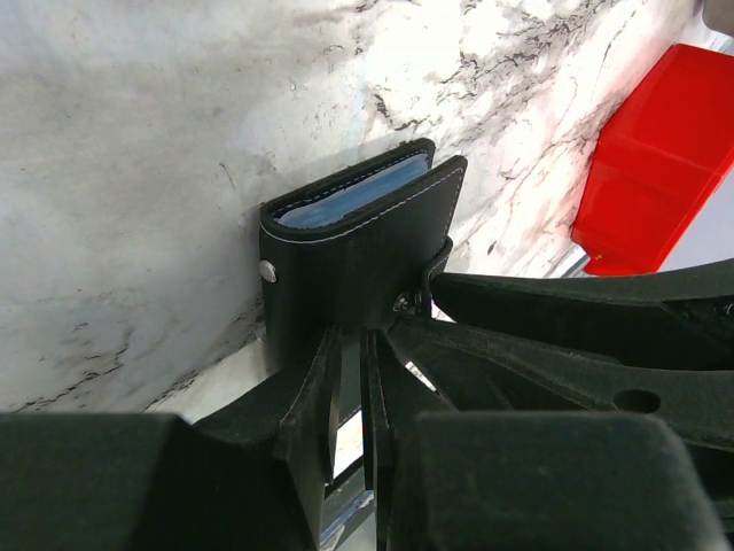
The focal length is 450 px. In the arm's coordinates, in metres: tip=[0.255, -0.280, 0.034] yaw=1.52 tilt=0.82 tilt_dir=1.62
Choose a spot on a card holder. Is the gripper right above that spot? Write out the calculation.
Card holder: pixel (350, 241)
Where the gripper would land: (347, 335)
Offset right in the picture ≈ 0.001 m
Offset up in the picture ≈ 0.041 m
Picture right, in the arm's axes = (cos(yaw), sin(yaw)) = (cos(1.52), sin(1.52)) = (0.051, 0.999)
Picture up, in the arm's axes = (-sin(yaw), cos(yaw)) = (-0.999, 0.051)
Move = offset right × picture right + offset up × picture up = 0.001 × (0.051, 0.999) + 0.041 × (-0.999, 0.051) = (-0.041, 0.003) m
Goal = tip + move = (0.255, -0.280) + (-0.041, 0.003) = (0.214, -0.277) m
Distance to move = √((-0.041)² + 0.003²) = 0.041 m
Lined up (within 0.02 m)? 0.041 ≥ 0.02, so no
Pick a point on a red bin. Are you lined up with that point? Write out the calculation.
Red bin: pixel (663, 155)
Where the gripper would land: (347, 335)
Offset right in the picture ≈ 0.264 m
Offset up in the picture ≈ -0.034 m (as if seen from straight overhead; perspective puts the point's pixel above the landing spot)
Picture right, in the arm's axes = (cos(yaw), sin(yaw)) = (cos(1.52), sin(1.52)) = (0.051, 0.999)
Picture up, in the arm's axes = (-sin(yaw), cos(yaw)) = (-0.999, 0.051)
Move = offset right × picture right + offset up × picture up = 0.264 × (0.051, 0.999) + (-0.034) × (-0.999, 0.051) = (0.047, 0.262) m
Goal = tip + move = (0.255, -0.280) + (0.047, 0.262) = (0.302, -0.018) m
Distance to move = √(0.047² + 0.262²) = 0.266 m
Lined up (within 0.02 m)? 0.266 ≥ 0.02, so no
